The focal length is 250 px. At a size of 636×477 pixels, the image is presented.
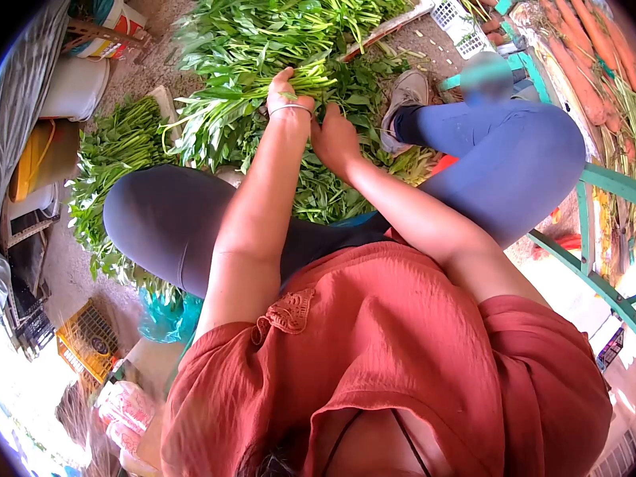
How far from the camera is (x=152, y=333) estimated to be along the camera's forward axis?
66.0cm

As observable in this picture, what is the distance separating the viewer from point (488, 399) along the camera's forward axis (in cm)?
8.8

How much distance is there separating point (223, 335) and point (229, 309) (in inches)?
1.15

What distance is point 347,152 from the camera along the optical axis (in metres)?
0.338

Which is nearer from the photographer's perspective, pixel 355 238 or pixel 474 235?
pixel 474 235

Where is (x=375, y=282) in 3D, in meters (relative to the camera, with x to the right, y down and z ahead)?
(0.054, 0.041, 0.222)

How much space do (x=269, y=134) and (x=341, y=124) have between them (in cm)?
11.3

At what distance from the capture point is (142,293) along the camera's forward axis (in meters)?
0.705

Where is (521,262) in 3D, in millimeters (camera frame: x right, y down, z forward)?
(780, 82, 694)

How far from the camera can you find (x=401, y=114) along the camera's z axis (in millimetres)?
457

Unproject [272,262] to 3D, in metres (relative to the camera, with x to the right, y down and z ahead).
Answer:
(-0.054, 0.029, 0.291)

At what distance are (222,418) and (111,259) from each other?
735mm

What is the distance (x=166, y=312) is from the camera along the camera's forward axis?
667 millimetres

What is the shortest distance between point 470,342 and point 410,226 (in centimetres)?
18.9

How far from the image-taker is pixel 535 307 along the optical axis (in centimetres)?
12.0

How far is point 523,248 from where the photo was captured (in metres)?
0.673

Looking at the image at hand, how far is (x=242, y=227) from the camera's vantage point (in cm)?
26.8

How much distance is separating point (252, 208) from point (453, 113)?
13.78 inches

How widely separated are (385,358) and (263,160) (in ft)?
0.825
